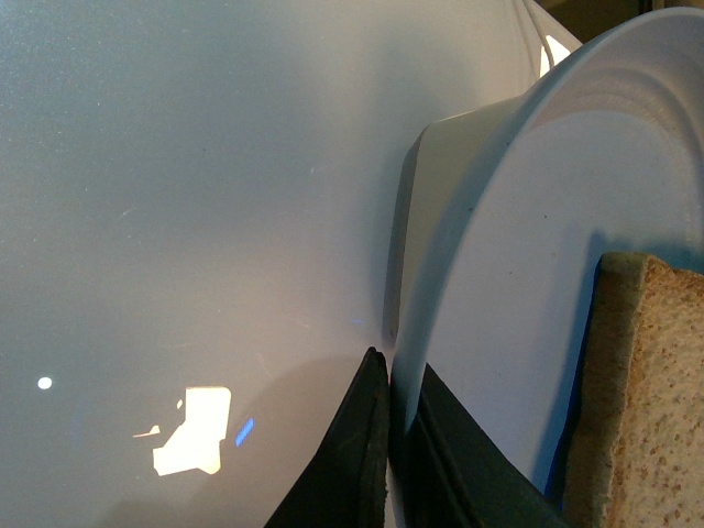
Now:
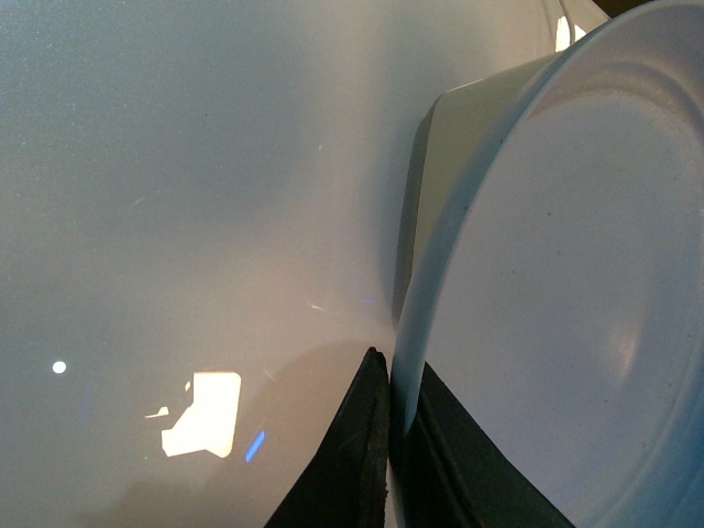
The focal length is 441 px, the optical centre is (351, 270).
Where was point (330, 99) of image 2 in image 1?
[322, 124]
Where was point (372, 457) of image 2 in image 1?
on the gripper
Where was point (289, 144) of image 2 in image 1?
[283, 167]
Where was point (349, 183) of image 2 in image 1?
[340, 205]
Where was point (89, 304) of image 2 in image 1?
[85, 322]
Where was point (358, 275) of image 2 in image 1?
[347, 294]
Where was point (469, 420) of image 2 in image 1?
on the gripper
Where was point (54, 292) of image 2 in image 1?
[50, 310]
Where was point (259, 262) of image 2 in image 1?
[252, 281]
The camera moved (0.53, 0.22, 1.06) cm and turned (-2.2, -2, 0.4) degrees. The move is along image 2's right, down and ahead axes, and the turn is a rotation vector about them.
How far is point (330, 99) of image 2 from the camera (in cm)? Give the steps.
Same point in image 1: (322, 124)
Lens distortion: small
Corrected for the turn = (322, 124) rotated by (2.2, 2, -0.4) degrees = (336, 105)
Disparity in x = 336 - 330 = 6 px, too small to triangulate
Depth ≈ 37.0 cm
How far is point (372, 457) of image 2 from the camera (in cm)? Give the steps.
Same point in image 1: it moves with the camera, so can't triangulate
Depth ≈ 6.9 cm
